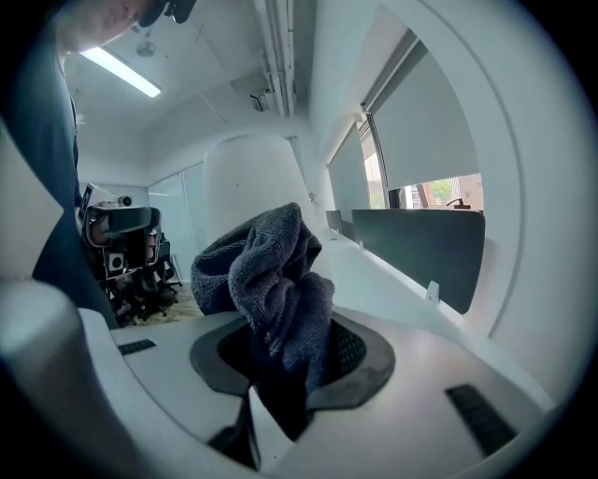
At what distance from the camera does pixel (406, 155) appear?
58.2 cm
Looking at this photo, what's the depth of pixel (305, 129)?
215.1 cm
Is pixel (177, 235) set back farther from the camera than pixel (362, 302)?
Yep
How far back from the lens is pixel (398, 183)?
73.1 cm
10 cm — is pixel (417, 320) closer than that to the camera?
Nope
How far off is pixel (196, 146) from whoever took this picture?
215.4 cm
